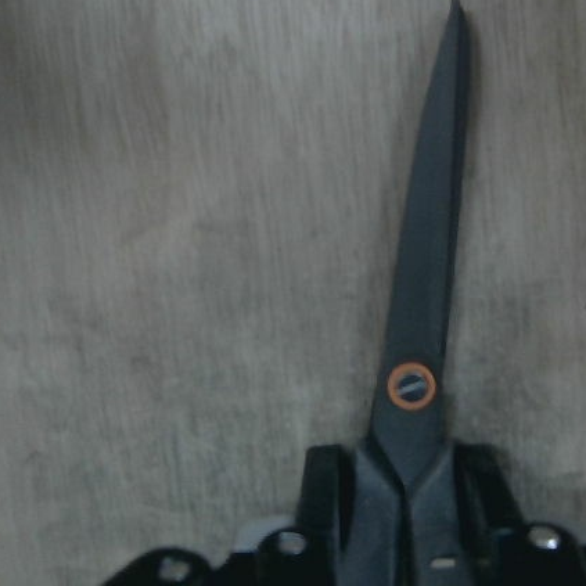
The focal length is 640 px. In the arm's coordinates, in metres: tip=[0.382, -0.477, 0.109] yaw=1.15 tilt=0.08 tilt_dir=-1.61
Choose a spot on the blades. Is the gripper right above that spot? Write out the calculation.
Blades: at (431, 255)
Spot straight below the gripper: (398, 487)
Error right in the image: about 0.008 m
Error up in the image: about 0.061 m
Image right, in the arm's axes = (cos(yaw), sin(yaw)) = (cos(1.15), sin(1.15)) = (0.408, 0.913)
Image up, in the arm's axes = (-sin(yaw), cos(yaw)) = (-0.913, 0.408)
Move = error right * image right + error up * image up = 0.008 * (0.408, 0.913) + 0.061 * (-0.913, 0.408) = (-0.052, 0.032) m
Target = tip + move = (0.382, -0.477) + (-0.052, 0.032) = (0.330, -0.445) m
Distance to move = sqrt((-0.052)^2 + 0.032^2) = 0.061 m
Lined up (within 0.02 m)? 0.061 >= 0.02, so no
